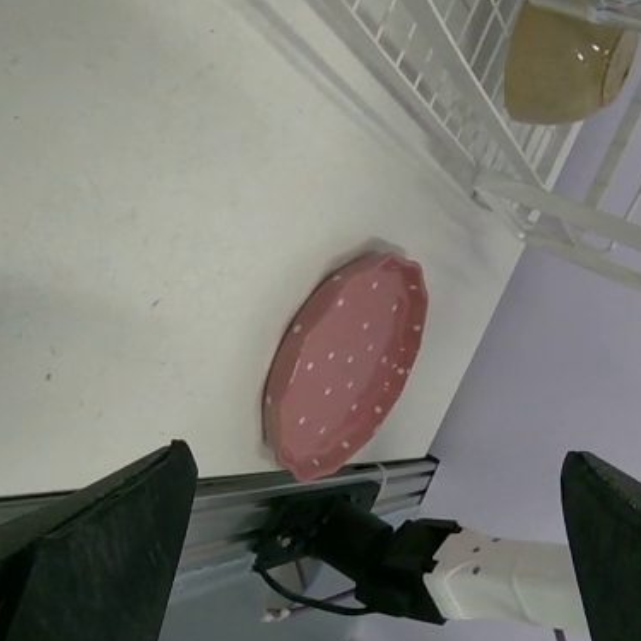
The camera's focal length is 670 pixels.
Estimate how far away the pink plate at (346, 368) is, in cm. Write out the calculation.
Actual span: about 18.6 cm
Edges: (288, 470), (397, 253)
Span in pixels = sqrt((397 - 288)^2 + (470 - 253)^2) = 243 px
Depth = focal length * actual span / span in pixels = 670 * 18.6 / 243 = 51.3 cm
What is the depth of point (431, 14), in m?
0.254
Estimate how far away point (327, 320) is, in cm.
48.5
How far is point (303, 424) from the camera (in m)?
0.526
